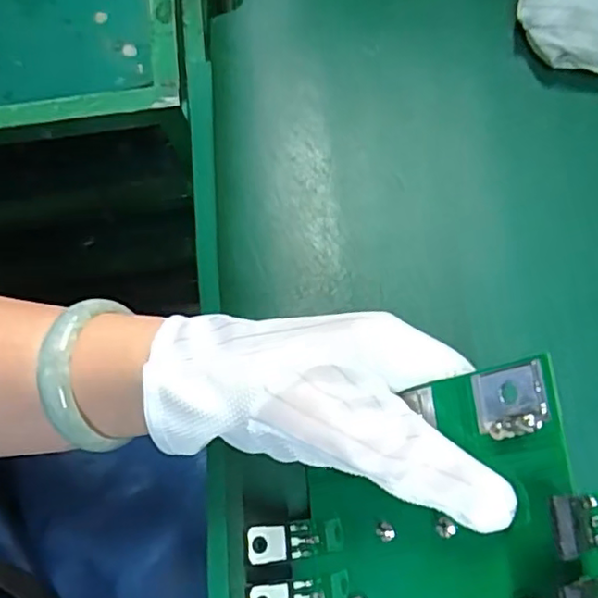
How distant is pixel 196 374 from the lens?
233mm

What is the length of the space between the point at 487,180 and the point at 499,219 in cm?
2.2

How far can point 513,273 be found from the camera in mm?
306

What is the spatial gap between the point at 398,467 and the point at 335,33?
0.842 feet

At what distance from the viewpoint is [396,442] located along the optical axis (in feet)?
0.673

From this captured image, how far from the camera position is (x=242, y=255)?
12.32 inches

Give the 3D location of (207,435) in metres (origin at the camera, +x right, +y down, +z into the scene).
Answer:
(-0.035, 0.053, 0.234)

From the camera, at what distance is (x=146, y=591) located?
0.323 meters

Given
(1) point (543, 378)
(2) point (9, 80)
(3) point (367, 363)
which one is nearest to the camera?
(1) point (543, 378)

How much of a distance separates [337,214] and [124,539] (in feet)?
0.702

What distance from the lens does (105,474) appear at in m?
0.375

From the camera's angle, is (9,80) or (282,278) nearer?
(282,278)

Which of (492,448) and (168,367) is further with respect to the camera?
(168,367)

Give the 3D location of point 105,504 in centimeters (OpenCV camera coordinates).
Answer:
(-11.4, 12.2, 35.9)

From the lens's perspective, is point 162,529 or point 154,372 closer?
point 154,372

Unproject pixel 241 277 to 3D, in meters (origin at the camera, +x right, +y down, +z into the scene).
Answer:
(-0.028, -0.010, 0.309)

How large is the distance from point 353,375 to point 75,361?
4.82 inches

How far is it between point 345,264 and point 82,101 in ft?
0.960

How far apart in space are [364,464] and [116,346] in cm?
12.3

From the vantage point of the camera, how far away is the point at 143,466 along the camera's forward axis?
0.372 m

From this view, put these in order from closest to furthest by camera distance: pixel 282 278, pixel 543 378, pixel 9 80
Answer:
pixel 543 378 < pixel 282 278 < pixel 9 80

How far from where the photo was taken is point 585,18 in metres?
0.324

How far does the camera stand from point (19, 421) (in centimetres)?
28.7
